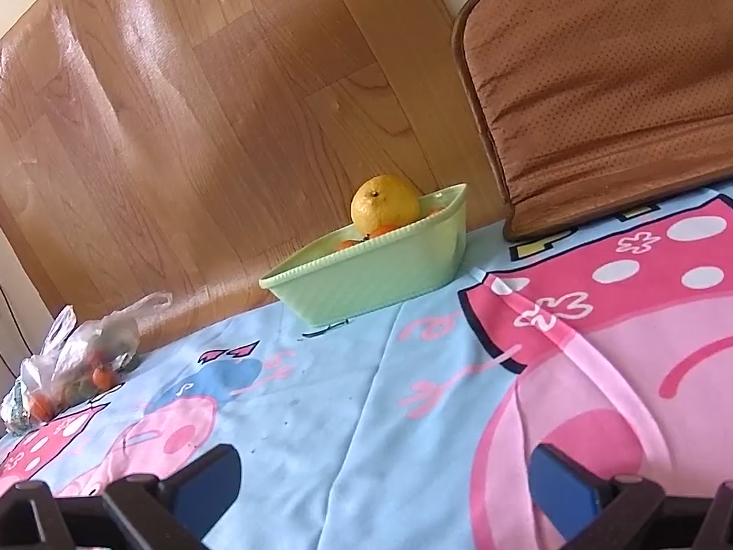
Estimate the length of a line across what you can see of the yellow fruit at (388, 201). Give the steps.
Actual size ≈ 6.6 cm
Edge pixels: (350, 211), (417, 194)
Apparent size = √((417 - 350)² + (211 - 194)²) = 69 px
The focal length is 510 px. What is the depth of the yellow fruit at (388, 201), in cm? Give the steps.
Depth = focal length · actual size / apparent size = 510 · 6.6 / 69 = 48.8 cm
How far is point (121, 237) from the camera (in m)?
0.646
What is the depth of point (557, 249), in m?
0.342
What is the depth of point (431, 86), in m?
0.486
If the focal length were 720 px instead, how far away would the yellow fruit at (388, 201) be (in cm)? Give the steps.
Depth = focal length · actual size / apparent size = 720 · 6.6 / 69 = 68.9 cm
